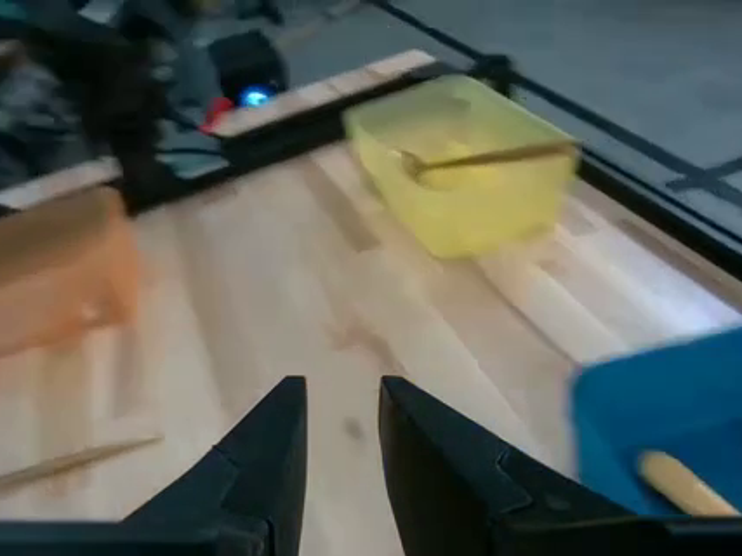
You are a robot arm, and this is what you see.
<question>State the up/down offset of the gold spoon at (x=541, y=150) from the gripper's pointing line in the gripper's frame.</question>
<answer>up: 1.7 cm</answer>
<question>Check the distance from my fingertips to the blue tray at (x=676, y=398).
A) 25.9 cm B) 12.1 cm C) 2.6 cm D) 5.6 cm</question>
<answer>A) 25.9 cm</answer>
<question>I'm aiming for the gold spoon at (x=541, y=150): left or right from here?
A) right B) left</question>
<answer>A) right</answer>
